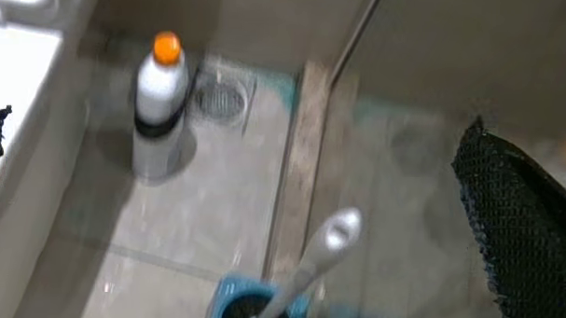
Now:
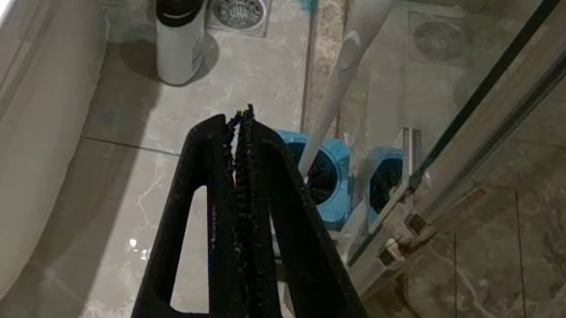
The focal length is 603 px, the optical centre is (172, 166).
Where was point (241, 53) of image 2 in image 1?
[218, 151]
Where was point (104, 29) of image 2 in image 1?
[84, 114]
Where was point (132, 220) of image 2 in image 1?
out of view
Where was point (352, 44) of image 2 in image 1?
[308, 275]
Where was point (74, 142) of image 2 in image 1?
[43, 241]
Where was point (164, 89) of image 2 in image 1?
[138, 186]
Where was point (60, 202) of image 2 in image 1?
[25, 303]
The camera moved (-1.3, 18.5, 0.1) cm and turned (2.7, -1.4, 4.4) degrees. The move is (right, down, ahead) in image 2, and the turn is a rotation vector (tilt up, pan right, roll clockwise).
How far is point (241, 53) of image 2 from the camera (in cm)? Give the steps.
Match in image 1: (218, 151)
Lens distortion: small
Without the rotation = (218, 151) rotated by (-2.7, 1.4, -4.4) degrees = (233, 175)
Parallax in y = 175 − 53 = 122 px
Pixels from centre = 175 − 166 = 9 px
Depth = (focal length × move down − pixels from centre × move ahead) ÷ parallax = (603 × 18.5 − 9 × 0.1) ÷ 122 = (11155.5 − 0.9) ÷ 122 = 11154.6 ÷ 122 = 91.4 cm
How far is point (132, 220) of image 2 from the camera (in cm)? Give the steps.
Match in image 1: out of view, so can't triangulate
Depth by eye ≈ 77.9 cm
